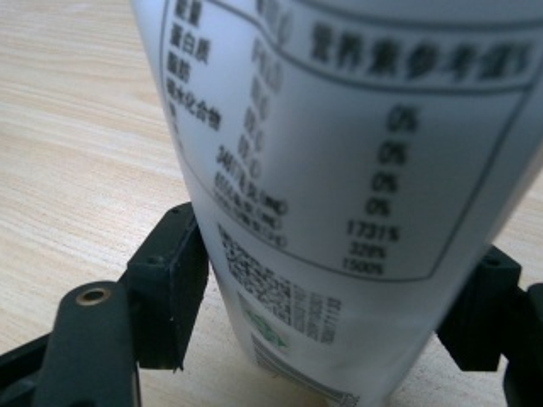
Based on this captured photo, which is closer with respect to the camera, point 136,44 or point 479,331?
point 479,331

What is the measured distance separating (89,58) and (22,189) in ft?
0.407

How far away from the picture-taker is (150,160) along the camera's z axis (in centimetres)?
18.6

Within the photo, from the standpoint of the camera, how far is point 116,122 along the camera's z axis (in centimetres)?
20.6

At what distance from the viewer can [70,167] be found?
18.4 centimetres

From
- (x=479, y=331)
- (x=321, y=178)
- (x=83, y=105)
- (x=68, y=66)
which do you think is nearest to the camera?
(x=321, y=178)

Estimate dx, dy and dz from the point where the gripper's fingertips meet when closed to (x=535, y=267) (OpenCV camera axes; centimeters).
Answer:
(9.3, 1.8, 2.9)

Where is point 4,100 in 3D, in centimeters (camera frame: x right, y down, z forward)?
(-16.4, -6.3, 22.3)

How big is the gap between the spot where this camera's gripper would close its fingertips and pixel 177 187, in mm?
82

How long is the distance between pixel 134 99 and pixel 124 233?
10.1cm

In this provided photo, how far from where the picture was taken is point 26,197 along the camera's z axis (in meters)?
0.171

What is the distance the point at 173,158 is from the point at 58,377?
0.148 meters

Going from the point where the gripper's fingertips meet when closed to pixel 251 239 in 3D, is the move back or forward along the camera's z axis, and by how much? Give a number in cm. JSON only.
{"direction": "back", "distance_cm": 7.0}

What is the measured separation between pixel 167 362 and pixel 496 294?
0.064 meters

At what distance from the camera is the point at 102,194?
171mm

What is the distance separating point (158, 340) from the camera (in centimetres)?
7.0

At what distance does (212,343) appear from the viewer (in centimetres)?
12.5

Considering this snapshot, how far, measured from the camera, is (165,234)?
0.255 feet

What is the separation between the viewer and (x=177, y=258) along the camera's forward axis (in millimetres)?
70

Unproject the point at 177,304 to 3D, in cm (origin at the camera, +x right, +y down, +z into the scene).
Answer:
(-1.8, 1.9, 7.1)

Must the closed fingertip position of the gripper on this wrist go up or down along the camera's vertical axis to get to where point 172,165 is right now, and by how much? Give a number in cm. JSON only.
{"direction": "up", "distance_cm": 2.5}

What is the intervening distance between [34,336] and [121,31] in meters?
0.239

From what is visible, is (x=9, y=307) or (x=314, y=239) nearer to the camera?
(x=314, y=239)

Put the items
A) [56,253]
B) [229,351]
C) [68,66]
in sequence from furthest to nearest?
[68,66], [56,253], [229,351]

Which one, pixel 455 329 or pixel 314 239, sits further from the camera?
pixel 455 329

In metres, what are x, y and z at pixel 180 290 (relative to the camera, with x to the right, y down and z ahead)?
(-0.018, 0.017, 0.073)

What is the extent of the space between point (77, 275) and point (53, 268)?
0.037 feet
